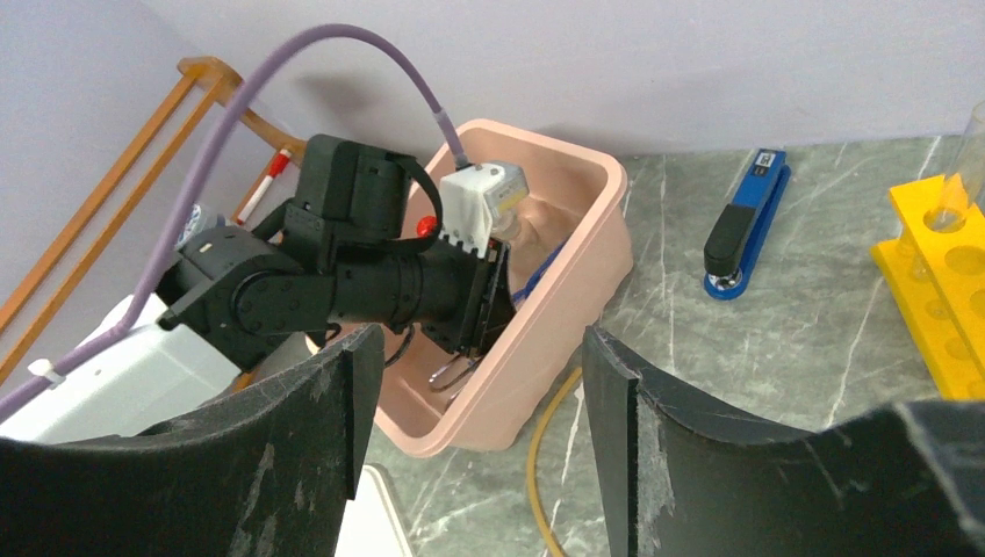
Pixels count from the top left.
Moving straight along its axis, the tool tip reaches the level of the yellow holed rack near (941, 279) after 12 cm.
To reach the yellow holed rack, the hand has to go right.
In this image, the depth of the tub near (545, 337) is roughly 43 cm.
The lateral offset of the tub from the gripper fingertips is 4 cm to the right.
